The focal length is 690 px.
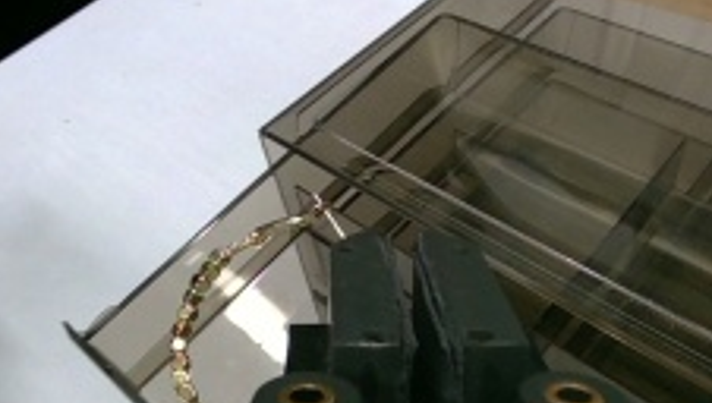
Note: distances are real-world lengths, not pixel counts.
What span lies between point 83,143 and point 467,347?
1.043 feet

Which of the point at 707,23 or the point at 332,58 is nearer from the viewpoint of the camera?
the point at 707,23

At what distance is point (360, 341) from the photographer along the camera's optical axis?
0.08m

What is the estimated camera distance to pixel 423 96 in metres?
0.21

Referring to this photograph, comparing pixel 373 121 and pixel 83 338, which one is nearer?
pixel 83 338

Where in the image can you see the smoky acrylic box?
(682, 36)

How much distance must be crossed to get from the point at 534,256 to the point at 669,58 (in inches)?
5.12

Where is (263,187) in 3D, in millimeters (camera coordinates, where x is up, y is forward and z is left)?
(3, 173, 23)

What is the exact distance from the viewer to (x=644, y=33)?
0.778 feet

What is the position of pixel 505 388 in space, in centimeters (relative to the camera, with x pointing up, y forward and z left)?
(-2.1, 7.5, -1.7)

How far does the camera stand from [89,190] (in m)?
0.33

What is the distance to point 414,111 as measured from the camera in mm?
209

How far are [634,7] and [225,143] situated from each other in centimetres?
18.9

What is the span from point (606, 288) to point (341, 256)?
0.06m

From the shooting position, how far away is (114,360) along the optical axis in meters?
0.16

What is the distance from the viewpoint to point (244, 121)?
0.34m

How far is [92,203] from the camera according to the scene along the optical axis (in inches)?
12.57

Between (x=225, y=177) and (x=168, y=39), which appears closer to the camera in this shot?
(x=225, y=177)
